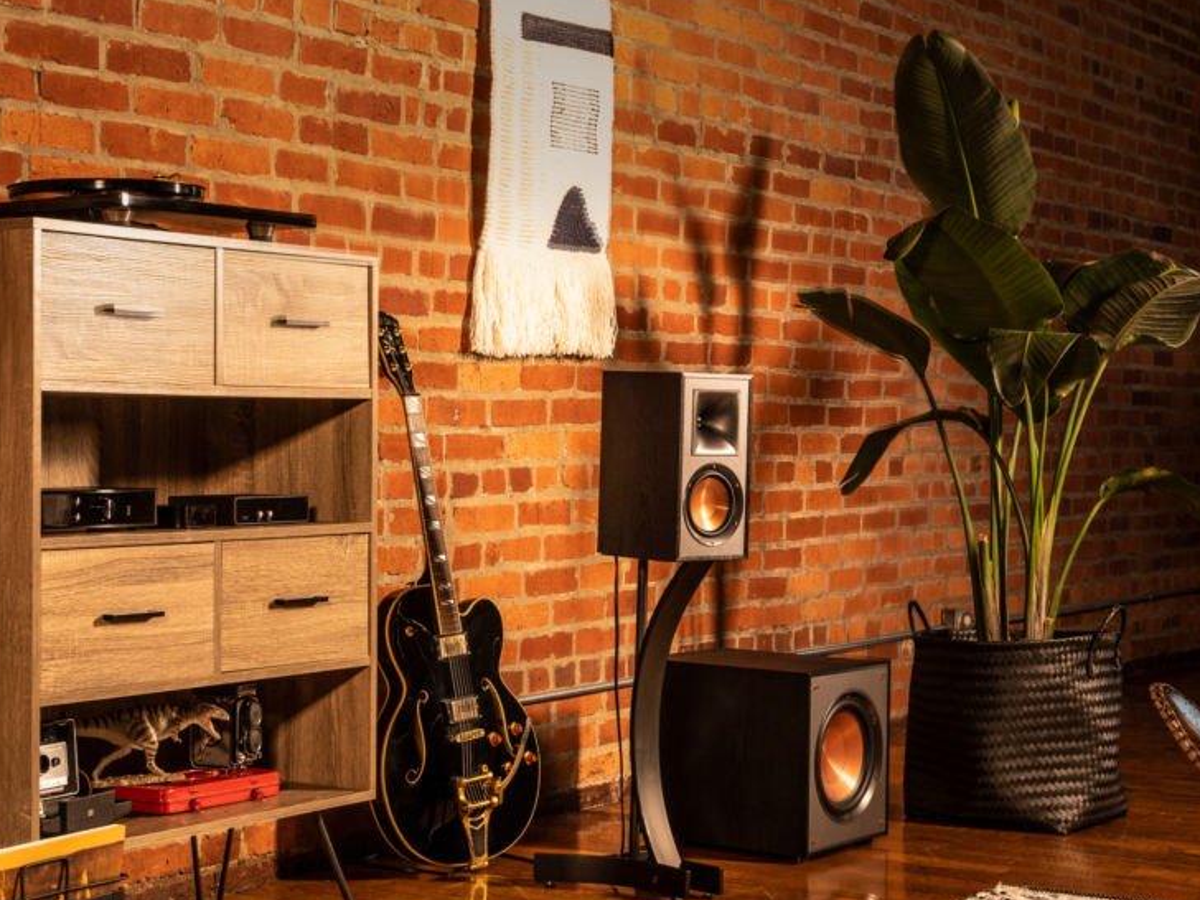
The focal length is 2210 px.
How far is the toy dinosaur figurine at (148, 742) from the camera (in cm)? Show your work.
Edge pixels: (77, 741), (229, 714)
True size ~ 25.8 cm
Apparent size = sqrt((229 - 77)**2 + (741 - 714)**2) = 154 px
Distance from the camera = focal length * true size / apparent size = 2210 * 25.8 / 154 = 370.2 cm
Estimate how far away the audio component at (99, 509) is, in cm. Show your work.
Edge pixels: (41, 510), (157, 507)
True size ~ 17.6 cm
Apparent size = sqrt((157 - 41)**2 + (510 - 507)**2) = 116 px
Distance from the camera = focal length * true size / apparent size = 2210 * 17.6 / 116 = 335.3 cm
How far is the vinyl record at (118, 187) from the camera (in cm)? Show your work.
Edge pixels: (7, 189), (204, 189)
True size ~ 29.7 cm
Apparent size = 204 - 7 = 197 px
Distance from the camera = focal length * true size / apparent size = 2210 * 29.7 / 197 = 333.2 cm
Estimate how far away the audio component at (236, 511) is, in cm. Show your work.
Edge pixels: (157, 512), (314, 509)
True size ~ 25.4 cm
Apparent size = sqrt((314 - 157)**2 + (512 - 509)**2) = 157 px
Distance from the camera = focal length * true size / apparent size = 2210 * 25.4 / 157 = 357.5 cm
